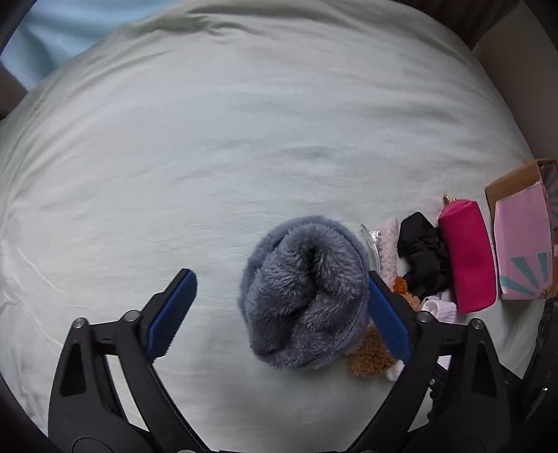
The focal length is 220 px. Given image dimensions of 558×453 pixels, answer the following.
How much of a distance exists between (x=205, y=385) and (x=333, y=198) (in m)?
0.179

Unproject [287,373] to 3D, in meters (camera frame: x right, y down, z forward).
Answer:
(0.007, 0.116, 0.128)

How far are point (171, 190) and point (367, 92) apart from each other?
0.227m

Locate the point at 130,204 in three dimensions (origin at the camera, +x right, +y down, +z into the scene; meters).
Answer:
(-0.125, -0.011, 0.151)

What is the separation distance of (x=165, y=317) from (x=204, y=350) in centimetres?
8.1

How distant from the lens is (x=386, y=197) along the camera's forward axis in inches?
6.68

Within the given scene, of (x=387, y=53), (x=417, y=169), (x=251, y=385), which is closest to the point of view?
(x=251, y=385)

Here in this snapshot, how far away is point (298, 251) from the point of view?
0.084m

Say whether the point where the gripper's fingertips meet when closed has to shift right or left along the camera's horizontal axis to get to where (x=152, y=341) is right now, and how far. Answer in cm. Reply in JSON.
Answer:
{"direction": "left", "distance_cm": 4.3}

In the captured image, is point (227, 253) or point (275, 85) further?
point (275, 85)

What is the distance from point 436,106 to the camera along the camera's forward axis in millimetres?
207

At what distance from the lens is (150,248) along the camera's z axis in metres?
0.144

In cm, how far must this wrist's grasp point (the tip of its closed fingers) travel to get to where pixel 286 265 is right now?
4.9

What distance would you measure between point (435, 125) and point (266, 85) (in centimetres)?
21.3

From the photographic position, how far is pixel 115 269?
135 mm

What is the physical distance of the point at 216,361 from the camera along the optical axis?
0.125 metres

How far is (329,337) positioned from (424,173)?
0.189m

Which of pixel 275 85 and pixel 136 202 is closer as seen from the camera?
pixel 136 202

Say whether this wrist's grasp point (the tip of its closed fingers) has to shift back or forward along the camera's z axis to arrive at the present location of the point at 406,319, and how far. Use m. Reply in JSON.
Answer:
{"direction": "back", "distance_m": 0.067}

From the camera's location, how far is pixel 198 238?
150mm

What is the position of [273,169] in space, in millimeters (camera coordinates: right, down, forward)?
(-3, -38, 168)

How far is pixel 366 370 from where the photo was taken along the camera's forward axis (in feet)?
0.376

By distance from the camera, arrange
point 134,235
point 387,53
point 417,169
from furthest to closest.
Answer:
1. point 387,53
2. point 417,169
3. point 134,235

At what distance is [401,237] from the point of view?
6.36 inches

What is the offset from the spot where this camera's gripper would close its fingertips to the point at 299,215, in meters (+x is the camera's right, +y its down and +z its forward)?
(0.016, -0.036, 0.029)

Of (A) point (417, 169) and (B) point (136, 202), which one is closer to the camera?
(B) point (136, 202)

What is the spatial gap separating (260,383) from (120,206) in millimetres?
182
